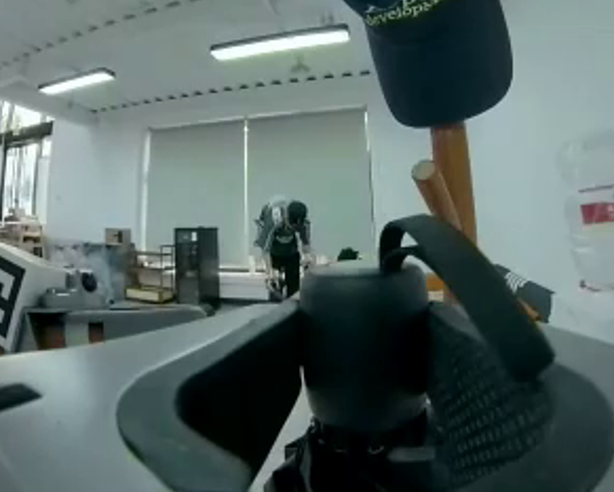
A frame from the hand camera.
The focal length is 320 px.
<question>From where this photo was taken, how far away is the spot at (231, 254)?</question>
<answer>451cm.</answer>
<question>camera to the cap seen at (420, 17) distance pls</question>
<answer>19cm.</answer>
<question>camera to the spot at (271, 70) longer than camera to the umbrella seen at (363, 387)? Reply YES or NO.</question>
<answer>YES.</answer>
<question>So is the spot at (336, 186) further from the camera than 700cm, would you say? Reply YES or NO.</question>
<answer>NO.</answer>
<question>distance the spot at (83, 191) and the spot at (382, 207)</question>
<answer>477cm.</answer>
<question>Quick one: depth of the spot at (83, 191)?</question>
<answer>490cm.</answer>
<question>Which of the two, the spot at (382, 207) or the spot at (574, 85), is further from the camera?</question>
<answer>The spot at (382, 207).</answer>
<question>How far is the spot at (77, 110) from me, looking through this camera?</question>
<answer>447cm.</answer>
